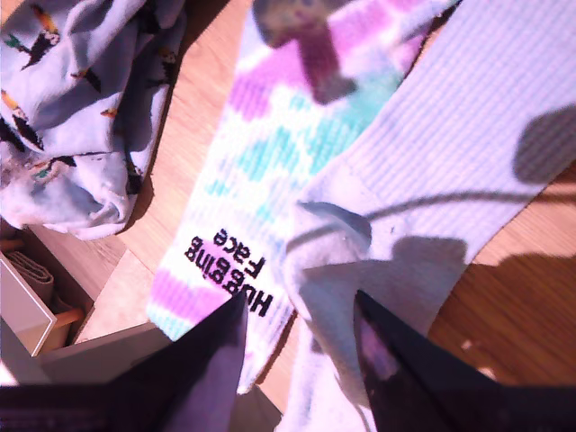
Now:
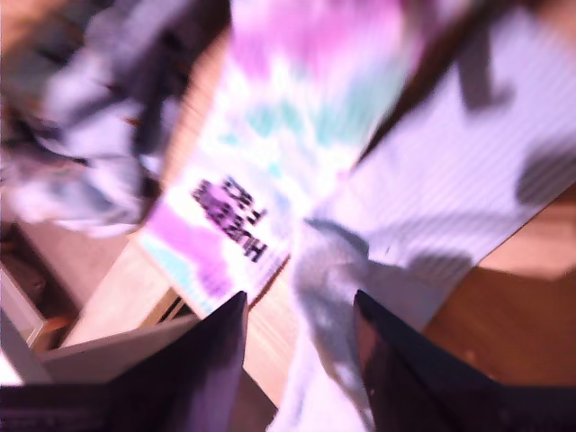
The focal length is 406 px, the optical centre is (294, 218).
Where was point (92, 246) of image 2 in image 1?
[97, 241]
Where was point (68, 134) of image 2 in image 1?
[43, 131]
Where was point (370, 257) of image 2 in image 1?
[373, 240]
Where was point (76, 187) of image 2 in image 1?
[57, 188]
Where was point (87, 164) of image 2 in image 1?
[67, 162]
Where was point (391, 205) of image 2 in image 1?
[390, 183]
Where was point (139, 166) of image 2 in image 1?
[122, 161]
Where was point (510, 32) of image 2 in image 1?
out of view
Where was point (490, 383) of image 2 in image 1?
on the gripper
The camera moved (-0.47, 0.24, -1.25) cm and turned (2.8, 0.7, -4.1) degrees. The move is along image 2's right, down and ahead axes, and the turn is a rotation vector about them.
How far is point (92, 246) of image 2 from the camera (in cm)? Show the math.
Same point in image 1: (97, 241)
Lens distortion: small
Corrected for the turn = (97, 241) rotated by (-2.8, -0.7, 4.1) degrees = (88, 247)
Shift in x = 88 - 92 = -4 px, too small to triangulate
Estimated depth ≈ 129.5 cm
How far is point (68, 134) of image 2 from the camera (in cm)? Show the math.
Same point in image 1: (43, 131)
Lens distortion: small
Corrected for the turn = (43, 131) rotated by (-2.8, -0.7, 4.1) degrees = (45, 133)
Shift in x = 45 - 68 = -23 px
Pixels from centre = 45 - 294 = -249 px
Depth = (focal length × move right - pixels from centre × move ahead) / shift = (406 × (-0.47) - (-249) × (-1.25)) / (-23) = (-190.82 - 311.25) / (-23) = -502.07 / (-23) = 21.8 cm
